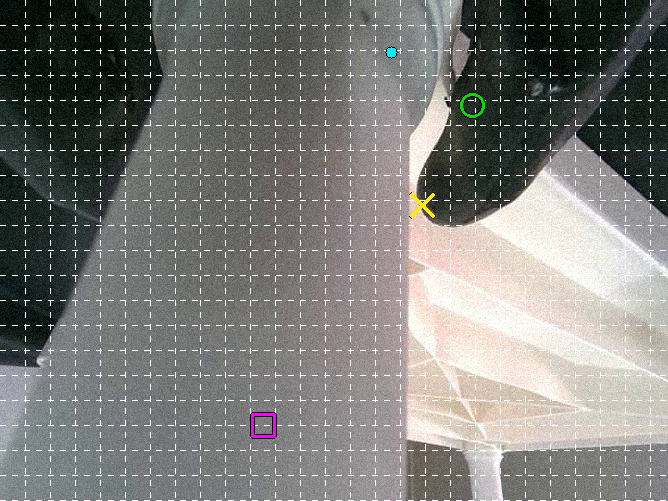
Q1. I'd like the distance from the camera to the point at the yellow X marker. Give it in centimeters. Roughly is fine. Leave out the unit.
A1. 8

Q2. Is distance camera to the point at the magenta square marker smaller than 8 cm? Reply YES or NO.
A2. YES

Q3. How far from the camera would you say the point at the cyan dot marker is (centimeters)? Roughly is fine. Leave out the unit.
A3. 7

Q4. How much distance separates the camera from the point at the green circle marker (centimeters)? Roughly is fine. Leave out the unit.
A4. 7

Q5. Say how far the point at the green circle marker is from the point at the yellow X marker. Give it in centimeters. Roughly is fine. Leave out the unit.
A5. 2

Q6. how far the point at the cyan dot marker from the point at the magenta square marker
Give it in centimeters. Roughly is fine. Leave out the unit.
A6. 6

